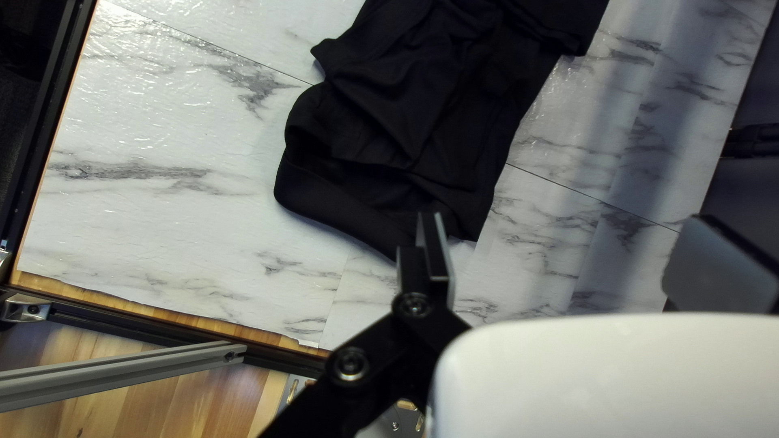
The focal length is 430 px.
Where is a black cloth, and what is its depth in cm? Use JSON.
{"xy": [436, 66], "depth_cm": 45.4}
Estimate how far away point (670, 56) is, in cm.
56.8
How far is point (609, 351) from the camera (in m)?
0.071
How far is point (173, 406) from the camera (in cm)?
46.1
